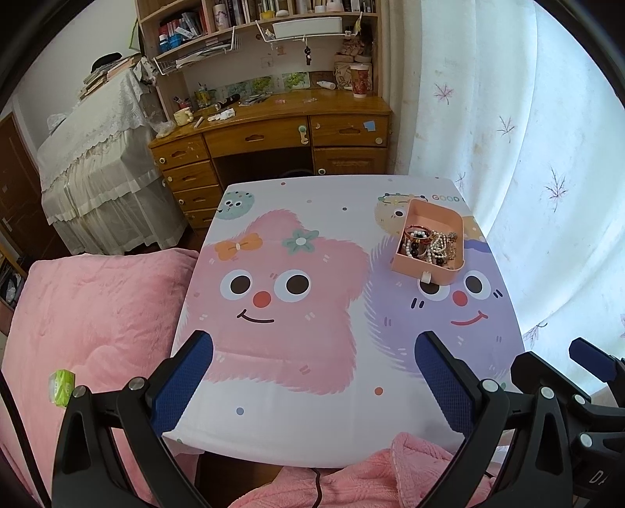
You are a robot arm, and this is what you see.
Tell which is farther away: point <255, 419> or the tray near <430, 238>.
tray near <430, 238>
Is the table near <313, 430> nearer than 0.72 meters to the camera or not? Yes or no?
Yes
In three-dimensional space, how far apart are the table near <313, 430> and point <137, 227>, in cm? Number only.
159.0
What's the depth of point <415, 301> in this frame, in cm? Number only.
39.5
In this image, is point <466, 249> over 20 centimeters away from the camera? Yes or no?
Yes
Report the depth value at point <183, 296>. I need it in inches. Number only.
26.5
